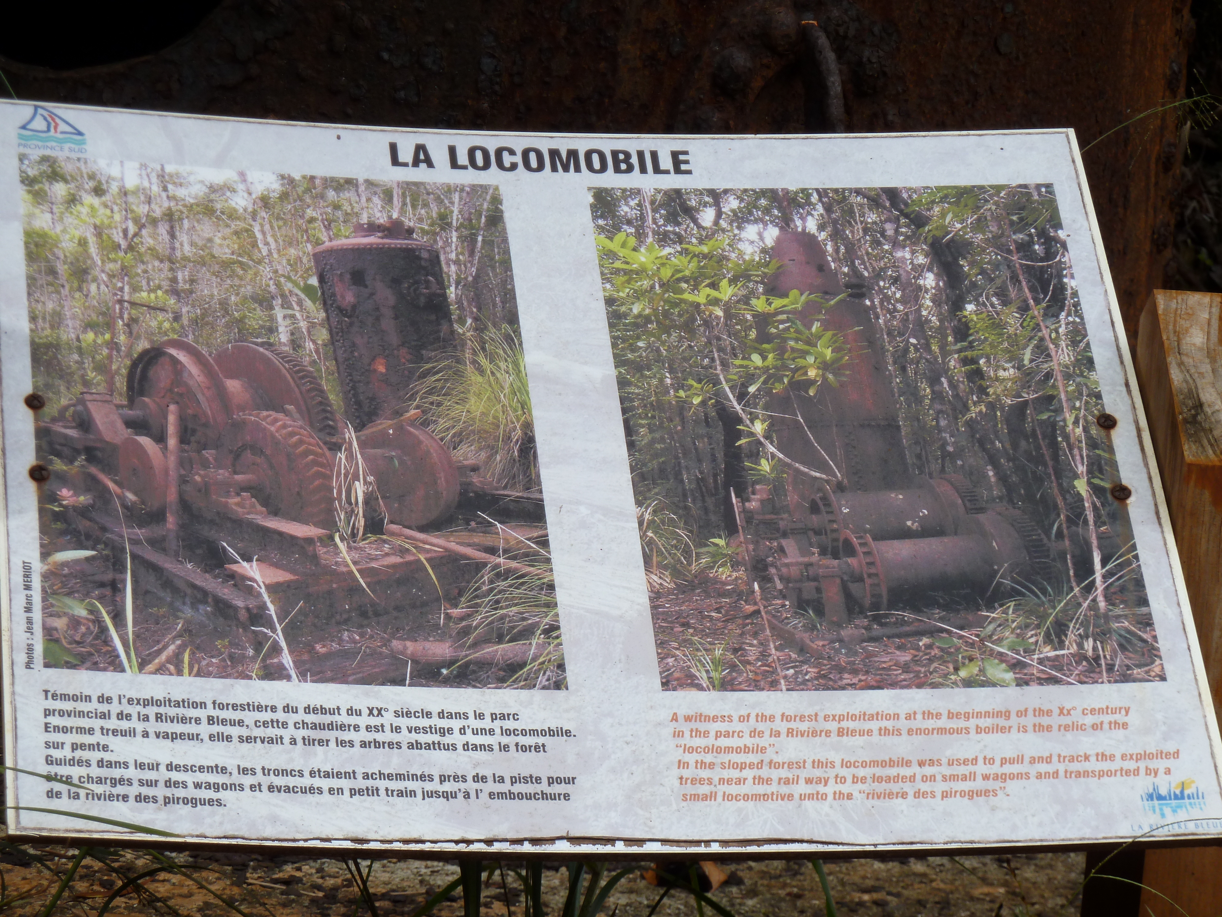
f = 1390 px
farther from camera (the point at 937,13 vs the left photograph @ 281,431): The point at 937,13.
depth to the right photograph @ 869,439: 932 mm.
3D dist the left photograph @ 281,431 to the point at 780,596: 338 mm.
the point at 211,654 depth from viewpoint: 846 mm.
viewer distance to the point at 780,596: 895 mm.
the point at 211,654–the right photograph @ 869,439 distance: 444 mm.
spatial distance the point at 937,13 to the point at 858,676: 605 mm.
